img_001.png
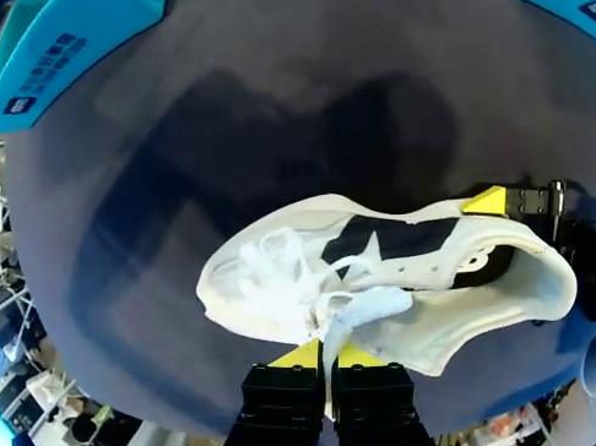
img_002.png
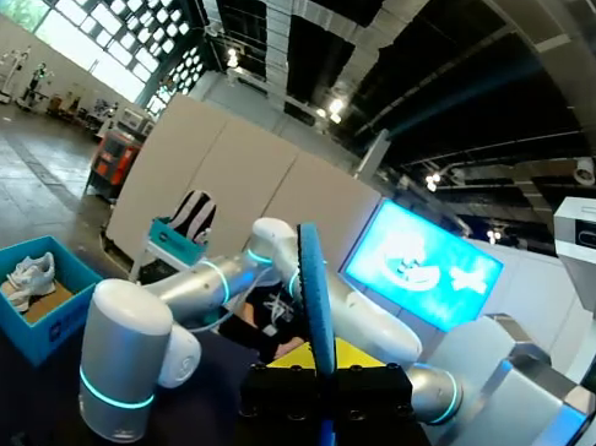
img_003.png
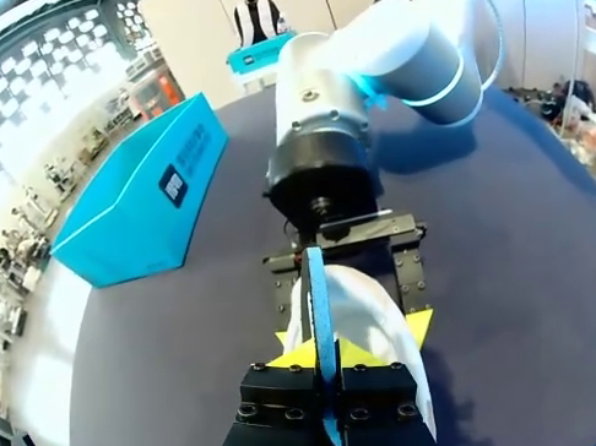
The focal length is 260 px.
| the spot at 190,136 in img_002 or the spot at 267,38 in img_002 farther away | the spot at 267,38 in img_002 |
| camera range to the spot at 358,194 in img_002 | 212.2 cm |
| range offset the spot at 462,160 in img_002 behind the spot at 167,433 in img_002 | 475.9 cm |
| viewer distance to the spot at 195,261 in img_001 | 24.9 cm |
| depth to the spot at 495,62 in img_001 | 16.0 cm |
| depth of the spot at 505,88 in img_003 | 151.6 cm |
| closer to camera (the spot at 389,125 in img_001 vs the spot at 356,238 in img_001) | the spot at 356,238 in img_001 |
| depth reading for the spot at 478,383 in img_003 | 14.1 cm |
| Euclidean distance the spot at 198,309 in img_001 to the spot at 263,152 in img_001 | 18.2 cm |
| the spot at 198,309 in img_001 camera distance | 26.4 cm |
